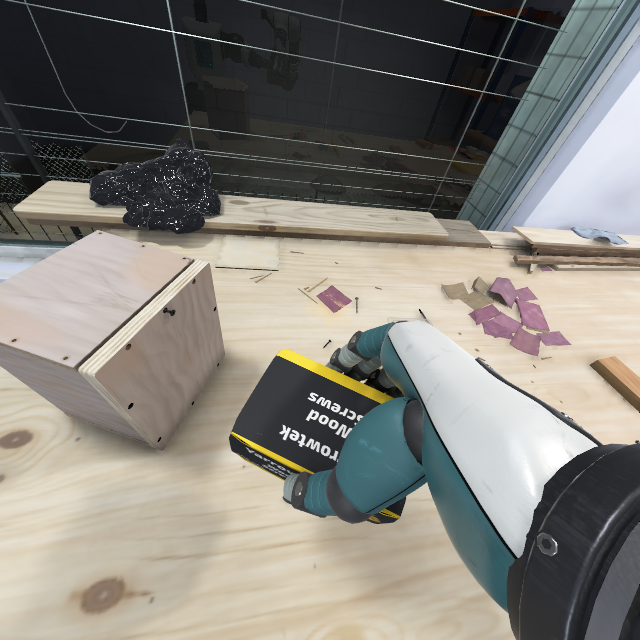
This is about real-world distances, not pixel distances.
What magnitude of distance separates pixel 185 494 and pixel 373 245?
744mm

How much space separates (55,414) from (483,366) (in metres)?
0.535

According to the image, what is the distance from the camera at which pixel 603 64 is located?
0.743 metres

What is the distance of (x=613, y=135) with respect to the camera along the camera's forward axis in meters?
0.792

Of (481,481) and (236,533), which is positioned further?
(236,533)

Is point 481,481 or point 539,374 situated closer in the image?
point 481,481

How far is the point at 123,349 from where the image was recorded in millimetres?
237

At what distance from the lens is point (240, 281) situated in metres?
0.623

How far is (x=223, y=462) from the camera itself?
369 mm

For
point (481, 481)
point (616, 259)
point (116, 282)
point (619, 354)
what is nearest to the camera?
point (481, 481)

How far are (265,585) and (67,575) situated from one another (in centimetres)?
20.8

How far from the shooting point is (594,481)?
49mm

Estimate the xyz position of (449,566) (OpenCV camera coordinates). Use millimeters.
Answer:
(161, 307, 329)

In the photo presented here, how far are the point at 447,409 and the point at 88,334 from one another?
0.296 meters

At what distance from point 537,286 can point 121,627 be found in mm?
1087

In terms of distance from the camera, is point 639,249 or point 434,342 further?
point 639,249

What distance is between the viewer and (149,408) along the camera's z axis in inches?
12.00

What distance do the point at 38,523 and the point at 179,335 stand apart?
0.864 ft

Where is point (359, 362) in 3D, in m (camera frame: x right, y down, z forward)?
(0.030, 0.033, 0.204)

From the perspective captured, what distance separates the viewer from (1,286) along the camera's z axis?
0.261m

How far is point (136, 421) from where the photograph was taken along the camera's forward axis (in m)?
0.289

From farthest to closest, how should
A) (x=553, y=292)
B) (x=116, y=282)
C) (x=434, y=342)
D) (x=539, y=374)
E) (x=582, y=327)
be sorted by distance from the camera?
(x=553, y=292), (x=582, y=327), (x=539, y=374), (x=116, y=282), (x=434, y=342)

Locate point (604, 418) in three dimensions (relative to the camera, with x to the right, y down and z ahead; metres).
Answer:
(0.551, 0.191, 0.512)
